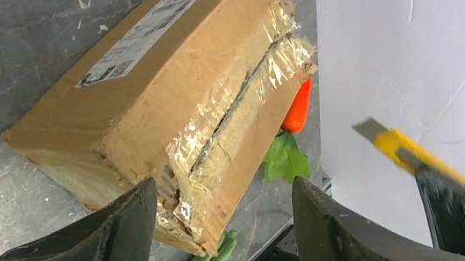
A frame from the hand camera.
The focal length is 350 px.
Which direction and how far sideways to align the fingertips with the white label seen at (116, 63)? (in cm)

The horizontal offset in the image from the tool tip to the white label seen at (116, 63) is 7 cm left.

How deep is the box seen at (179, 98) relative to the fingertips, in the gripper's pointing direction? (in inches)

The forward distance from the fingertips along the tool axis to the box seen at (179, 98) is 3 in.

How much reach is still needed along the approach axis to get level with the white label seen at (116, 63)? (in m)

Along the tool axis, the white label seen at (116, 63) sits beyond the tool tip by 0.11 m.

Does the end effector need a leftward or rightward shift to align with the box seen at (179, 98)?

Relative to the end effector, the box seen at (179, 98) falls on the left.

